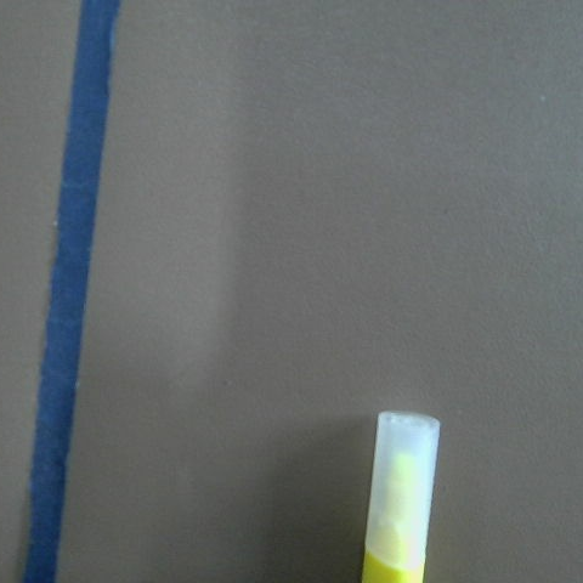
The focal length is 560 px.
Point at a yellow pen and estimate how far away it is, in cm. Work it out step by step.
Position in the image: (408, 436)
Opposite edges: (371, 495), (430, 502)
Size in pixels = √((430 − 371)² + (502 − 495)²) = 59 px
True size ≈ 1.6 cm
Depth = focal length × true size / size in pixels = 560 × 1.6 / 59 = 15.2 cm
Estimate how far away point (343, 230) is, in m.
0.15
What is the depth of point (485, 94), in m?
0.15
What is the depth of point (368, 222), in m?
0.15
